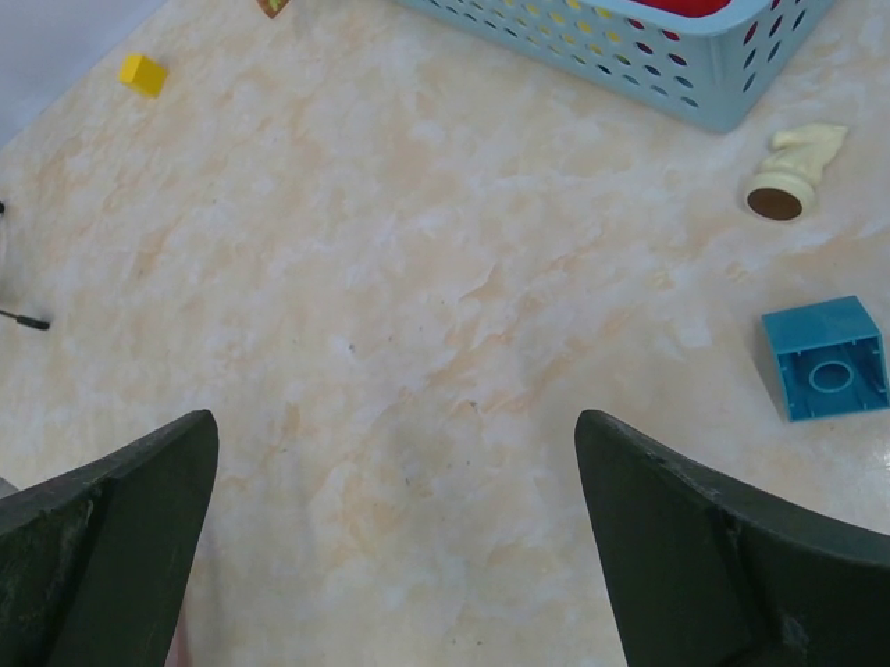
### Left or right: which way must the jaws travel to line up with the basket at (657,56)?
right

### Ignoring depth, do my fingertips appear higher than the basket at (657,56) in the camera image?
no

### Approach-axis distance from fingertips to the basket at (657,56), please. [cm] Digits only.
15.4

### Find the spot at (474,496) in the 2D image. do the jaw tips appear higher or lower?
higher

